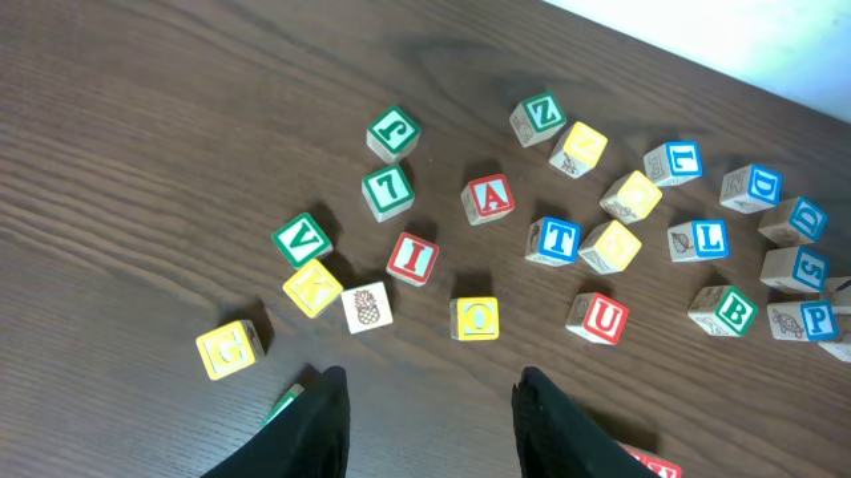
If this photo were flipped horizontally, which side of the yellow-faced cube at (311, 287) would the yellow cube at (474, 311) appear on, right or left? left
Which word wrongly describes where the yellow cube at (474, 311) is relative to the yellow-faced cube at (311, 287), left or right? left
